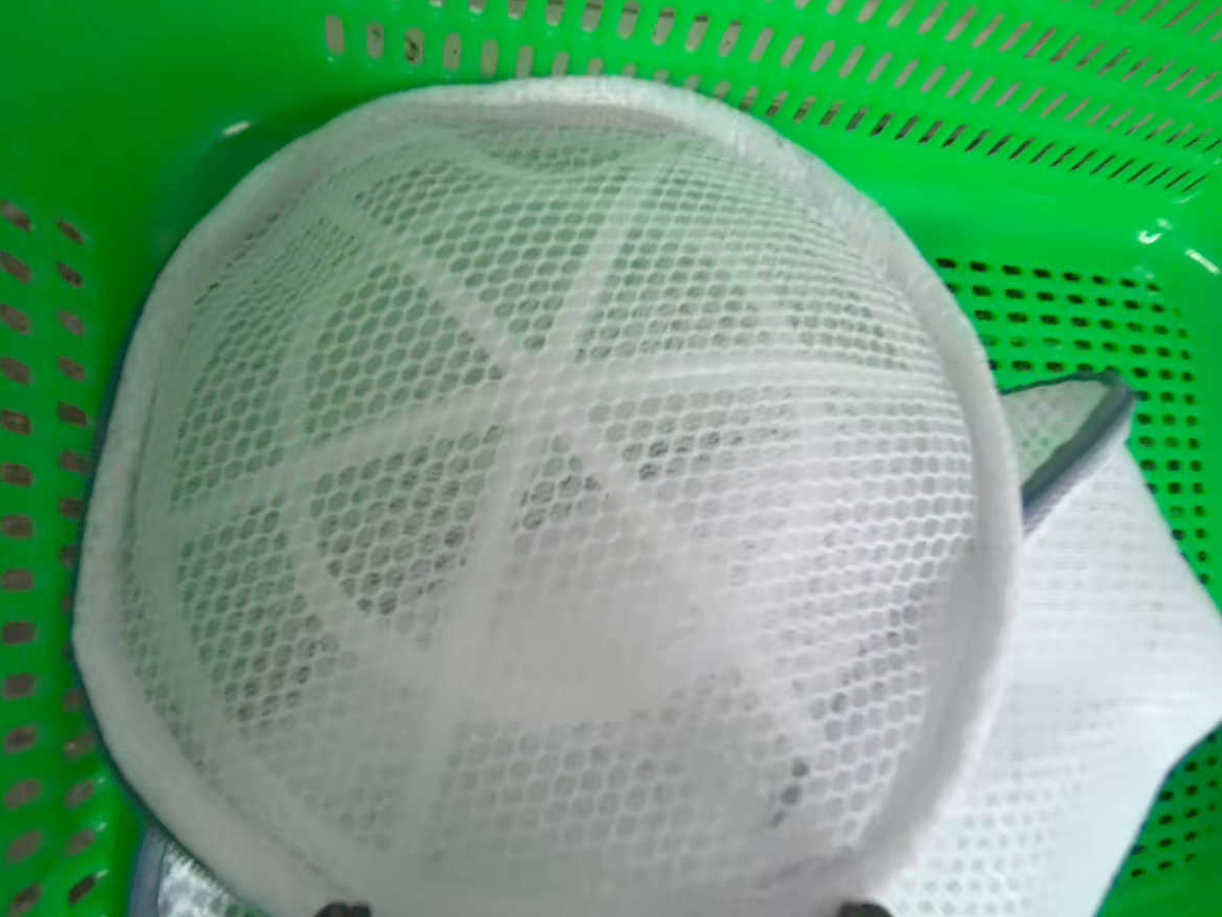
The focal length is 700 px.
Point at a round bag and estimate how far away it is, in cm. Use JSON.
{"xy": [546, 527], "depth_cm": 9.4}
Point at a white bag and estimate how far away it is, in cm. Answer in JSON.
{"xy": [1115, 677], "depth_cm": 12.6}
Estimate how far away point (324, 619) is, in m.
0.09
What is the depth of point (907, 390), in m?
0.11
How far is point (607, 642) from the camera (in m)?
0.09
